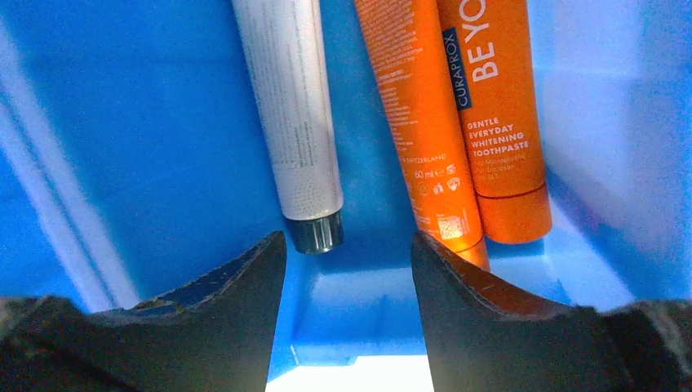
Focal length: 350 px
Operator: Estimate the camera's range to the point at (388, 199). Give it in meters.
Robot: ~0.184 meters
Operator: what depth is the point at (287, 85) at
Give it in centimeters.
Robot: ~14.6 centimeters
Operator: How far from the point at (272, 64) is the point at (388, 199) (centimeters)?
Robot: ~8.6 centimeters
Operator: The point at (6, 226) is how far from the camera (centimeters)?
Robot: ~20.3 centimeters
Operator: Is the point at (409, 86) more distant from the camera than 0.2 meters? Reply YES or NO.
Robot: NO
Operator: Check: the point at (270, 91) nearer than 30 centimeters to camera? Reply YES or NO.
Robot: YES
